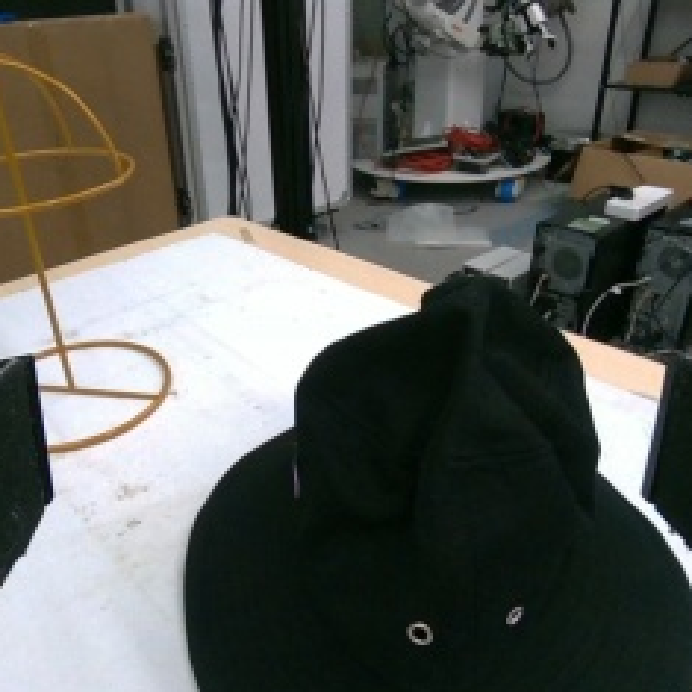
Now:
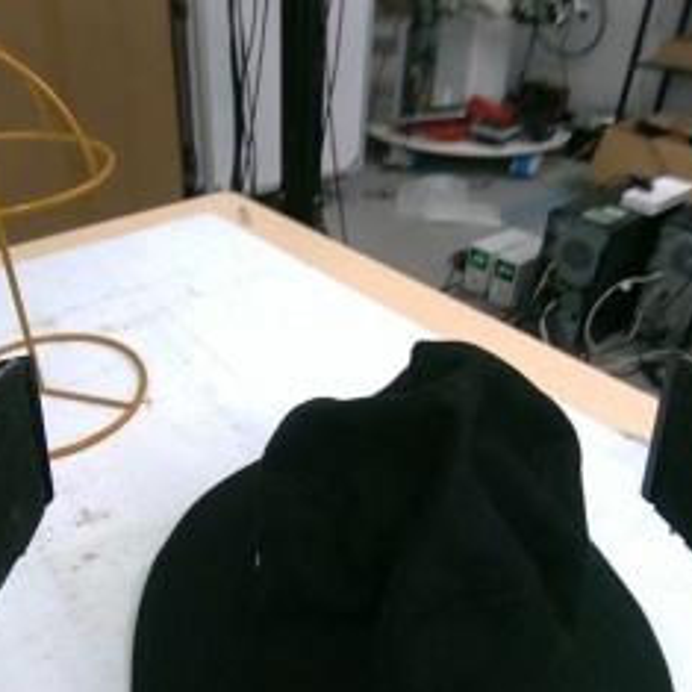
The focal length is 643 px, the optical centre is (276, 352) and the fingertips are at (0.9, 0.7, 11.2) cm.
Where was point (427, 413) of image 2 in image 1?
[442, 321]
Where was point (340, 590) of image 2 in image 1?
[376, 499]
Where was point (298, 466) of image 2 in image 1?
[328, 393]
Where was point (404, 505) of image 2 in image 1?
[428, 407]
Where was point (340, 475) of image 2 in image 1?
[367, 395]
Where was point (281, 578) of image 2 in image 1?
[321, 498]
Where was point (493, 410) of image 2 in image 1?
[501, 329]
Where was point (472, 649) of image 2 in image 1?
[501, 515]
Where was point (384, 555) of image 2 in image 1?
[414, 457]
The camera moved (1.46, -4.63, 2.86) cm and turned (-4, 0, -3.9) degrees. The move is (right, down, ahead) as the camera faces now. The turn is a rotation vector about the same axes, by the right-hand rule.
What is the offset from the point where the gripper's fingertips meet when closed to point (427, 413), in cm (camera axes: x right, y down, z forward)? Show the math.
In image 1: (442, 321)
Lens distortion: small
With the camera's turn undone = (442, 321) rotated by (4, 0, 3.9) degrees = (446, 287)
Disparity in y = 287 - 413 = -126 px
Pixels from centre = 287 - 352 = -65 px
Depth = (focal length * move down - pixels from centre * move ahead) / disparity = (643 * (-4.63) - (-65) * 2.86) / (-126) = (-2977.09 - (-185.9)) / (-126) = -2791.19 / (-126) = 22.2 cm
Right of the camera = (x - centre x) * depth / focal length = (427 - 276) * 22.2 / 643 = 5.2 cm
Down from the camera = (y - centre y) * depth / focal length = (413 - 352) * 22.2 / 643 = 2.1 cm
From the fingertips = (right, down, depth) - fingertips = (5.2, 2.1, 22.2) - (0.9, 0.7, 11.2) = (4.3, 1.4, 11.0) cm
Between the fingers? no
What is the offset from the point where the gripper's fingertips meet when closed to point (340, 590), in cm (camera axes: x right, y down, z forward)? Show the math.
In image 1: (376, 499)
Lens distortion: small
With the camera's turn undone = (376, 499) rotated by (4, 0, 3.9) degrees = (366, 459)
Disparity in y = 459 - 590 = -131 px
Pixels from centre = 459 - 352 = 107 px
Depth = (focal length * move down - pixels from centre * move ahead) / disparity = (643 * (-4.63) - 107 * 2.86) / (-131) = (-2977.09 - 306.02) / (-131) = -3283.11 / (-131) = 25.1 cm
Right of the camera = (x - centre x) * depth / focal length = (340 - 276) * 25.1 / 643 = 2.5 cm
Down from the camera = (y - centre y) * depth / focal length = (590 - 352) * 25.1 / 643 = 9.3 cm
From the fingertips = (right, down, depth) - fingertips = (2.5, 9.3, 25.1) - (0.9, 0.7, 11.2) = (1.6, 8.6, 13.9) cm
Between the fingers? no
